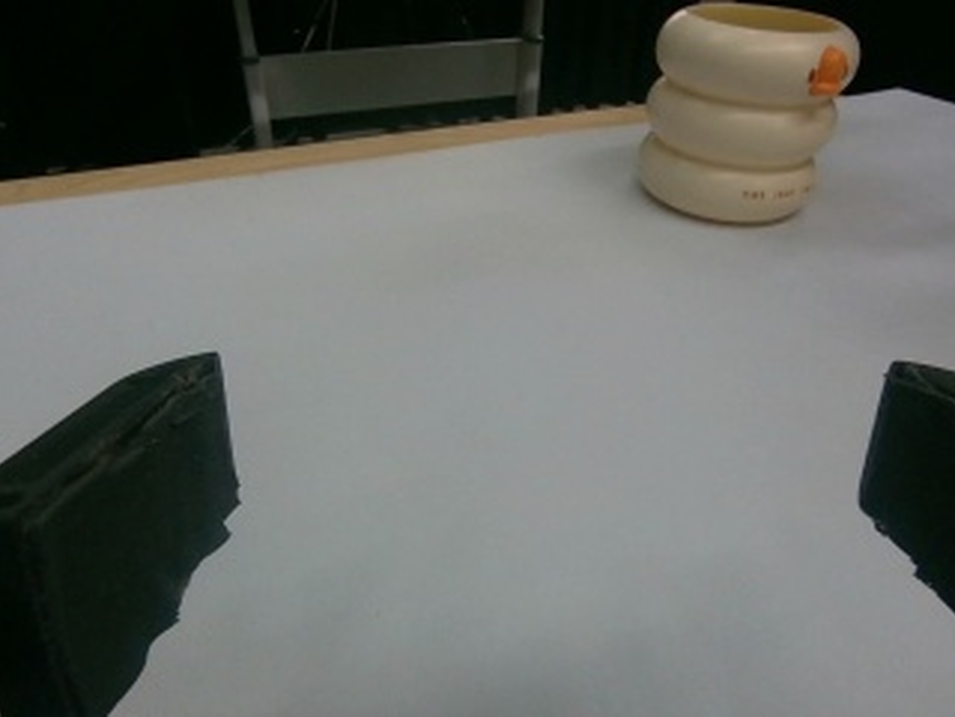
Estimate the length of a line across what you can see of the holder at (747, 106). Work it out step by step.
Physical span: about 9.8 cm
Edge pixels: (648, 98), (833, 128)
Span in the image = sqrt((833 - 648)^2 + (128 - 98)^2) = 187 px
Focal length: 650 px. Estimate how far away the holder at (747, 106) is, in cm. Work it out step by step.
Depth = focal length * physical span / span in the image = 650 * 9.8 / 187 = 34.1 cm
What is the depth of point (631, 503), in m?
0.20
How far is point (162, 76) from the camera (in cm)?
152.9
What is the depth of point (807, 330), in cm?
28.4
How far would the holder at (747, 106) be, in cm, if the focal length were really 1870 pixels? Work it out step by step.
Depth = focal length * physical span / span in the image = 1870 * 9.8 / 187 = 98.0 cm
